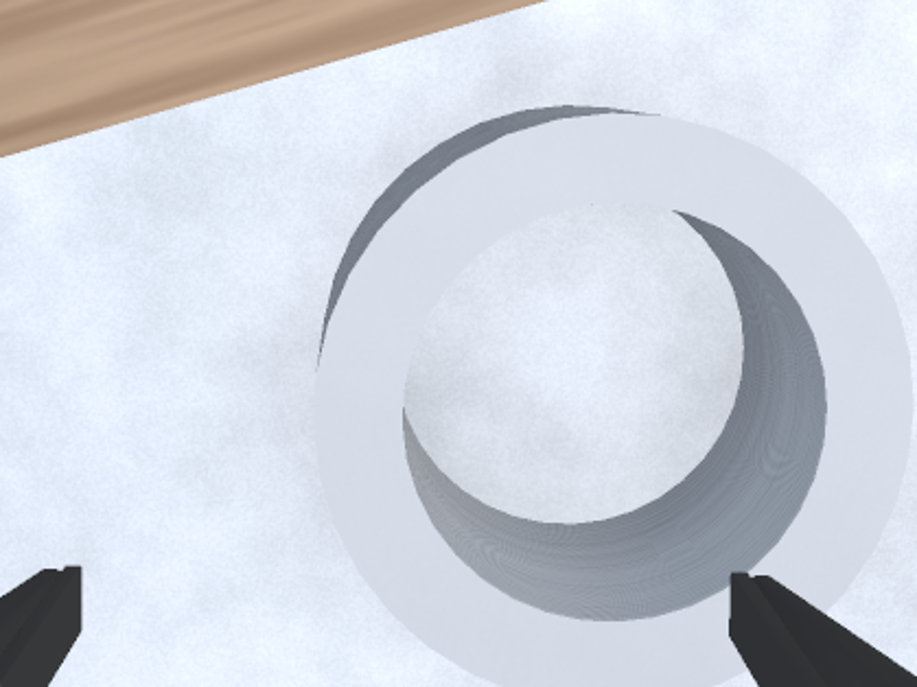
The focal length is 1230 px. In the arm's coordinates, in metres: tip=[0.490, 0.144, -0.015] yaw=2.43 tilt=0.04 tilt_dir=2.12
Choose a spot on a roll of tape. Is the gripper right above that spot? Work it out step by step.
Roll of tape: at (668, 554)
Going straight down, the gripper lands at: (393, 458)
Gap right in the image ≈ 0.055 m
Gap up in the image ≈ -0.027 m
Image right, in the arm's axes = (cos(yaw), sin(yaw)) = (cos(2.43), sin(2.43)) = (-0.757, 0.653)
Image up, in the arm's axes = (-sin(yaw), cos(yaw)) = (-0.653, -0.757)
Move = gap right × image right + gap up × image up = 0.055 × (-0.757, 0.653) + (-0.027) × (-0.653, -0.757) = (-0.024, 0.056) m
New position = tip + move = (0.490, 0.144) + (-0.024, 0.056) = (0.466, 0.200) m
Distance to move = √((-0.024)² + 0.056²) = 0.061 m
Lined up (within 0.02 m)? 0.061 ≥ 0.02, so no
